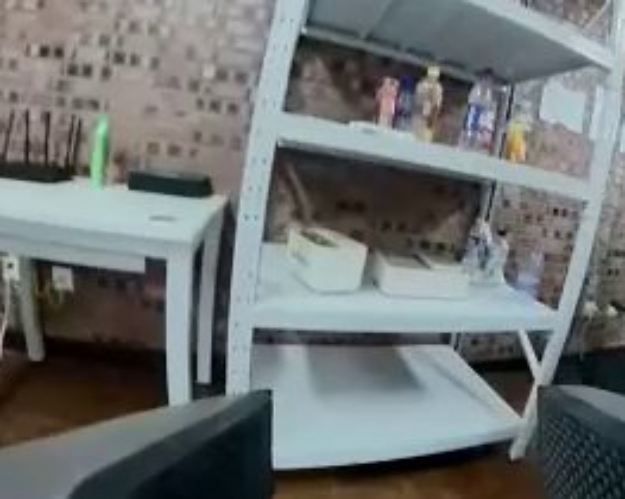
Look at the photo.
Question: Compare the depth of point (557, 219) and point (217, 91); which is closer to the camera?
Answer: Point (217, 91).

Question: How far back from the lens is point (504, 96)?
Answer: ~4.3ft.

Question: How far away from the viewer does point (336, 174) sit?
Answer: ~4.5ft.

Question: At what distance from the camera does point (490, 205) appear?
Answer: ~4.7ft.

